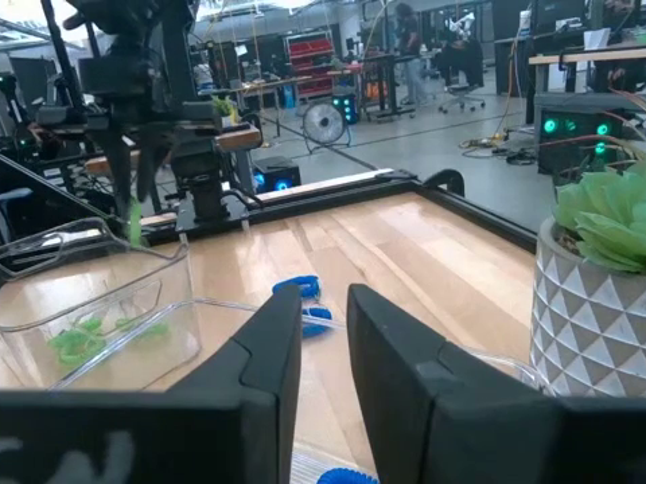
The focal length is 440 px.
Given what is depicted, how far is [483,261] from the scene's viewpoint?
0.55m

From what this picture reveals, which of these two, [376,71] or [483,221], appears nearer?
[483,221]

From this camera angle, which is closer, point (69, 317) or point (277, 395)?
point (277, 395)

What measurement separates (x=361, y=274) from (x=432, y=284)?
0.09m

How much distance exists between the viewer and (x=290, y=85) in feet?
14.31

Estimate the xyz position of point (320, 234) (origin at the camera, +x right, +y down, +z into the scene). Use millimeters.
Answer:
(-5, -12, 704)

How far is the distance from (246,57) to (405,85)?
5.482 feet

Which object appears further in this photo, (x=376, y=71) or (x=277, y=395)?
(x=376, y=71)

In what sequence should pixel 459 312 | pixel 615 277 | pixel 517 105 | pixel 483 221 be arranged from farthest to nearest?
pixel 517 105 → pixel 483 221 → pixel 459 312 → pixel 615 277

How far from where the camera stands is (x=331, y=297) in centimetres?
50.7

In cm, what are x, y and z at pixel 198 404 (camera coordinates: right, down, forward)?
(-1.0, 1.3, 3.4)

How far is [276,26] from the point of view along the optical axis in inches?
164.62

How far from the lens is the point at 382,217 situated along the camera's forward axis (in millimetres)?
744

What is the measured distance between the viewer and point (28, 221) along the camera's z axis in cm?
78.8

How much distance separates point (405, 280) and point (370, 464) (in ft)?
0.87

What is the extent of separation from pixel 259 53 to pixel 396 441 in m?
4.59

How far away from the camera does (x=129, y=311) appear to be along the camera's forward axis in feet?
1.16

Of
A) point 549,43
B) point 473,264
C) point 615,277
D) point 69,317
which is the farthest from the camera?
point 549,43

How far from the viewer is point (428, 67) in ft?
15.24

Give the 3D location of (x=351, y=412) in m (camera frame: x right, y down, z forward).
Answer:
(0.021, 0.130, 0.334)

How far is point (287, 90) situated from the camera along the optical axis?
436.8 cm

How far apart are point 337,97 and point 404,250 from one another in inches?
156.23

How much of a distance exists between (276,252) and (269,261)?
0.113 ft
